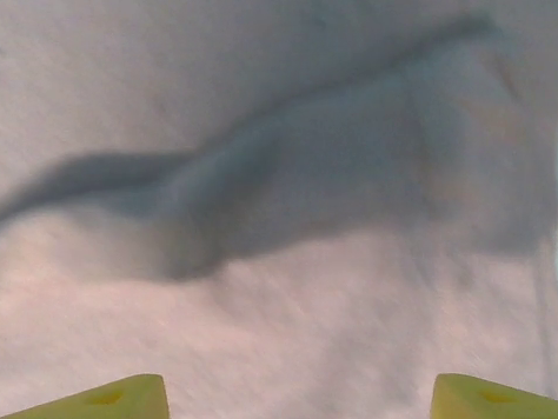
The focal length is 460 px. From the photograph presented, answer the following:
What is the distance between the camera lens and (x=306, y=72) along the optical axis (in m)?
0.120

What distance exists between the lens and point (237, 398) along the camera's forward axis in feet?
0.461

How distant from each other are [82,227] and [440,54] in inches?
4.18

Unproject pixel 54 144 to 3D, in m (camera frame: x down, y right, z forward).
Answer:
(-0.017, -0.059, 0.124)

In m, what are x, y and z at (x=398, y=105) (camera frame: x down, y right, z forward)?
(-0.027, 0.031, 0.121)

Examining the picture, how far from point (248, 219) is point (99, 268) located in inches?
1.78

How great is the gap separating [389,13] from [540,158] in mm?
56

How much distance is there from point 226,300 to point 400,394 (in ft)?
0.202

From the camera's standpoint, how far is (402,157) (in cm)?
12.3

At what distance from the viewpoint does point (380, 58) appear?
0.118m

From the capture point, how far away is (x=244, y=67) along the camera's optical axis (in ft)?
0.391

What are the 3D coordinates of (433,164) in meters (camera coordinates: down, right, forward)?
(-0.012, 0.042, 0.124)

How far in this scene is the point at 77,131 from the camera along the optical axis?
0.123 meters

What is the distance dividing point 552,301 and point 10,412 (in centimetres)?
16.9

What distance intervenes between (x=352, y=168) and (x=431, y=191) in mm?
23

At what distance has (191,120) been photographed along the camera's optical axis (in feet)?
0.400

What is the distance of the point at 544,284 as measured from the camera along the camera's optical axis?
0.429 feet

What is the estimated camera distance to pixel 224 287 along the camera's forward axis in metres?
0.132

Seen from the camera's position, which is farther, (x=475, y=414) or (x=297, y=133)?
(x=297, y=133)

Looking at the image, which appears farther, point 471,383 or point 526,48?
point 526,48

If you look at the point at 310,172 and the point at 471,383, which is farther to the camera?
the point at 310,172
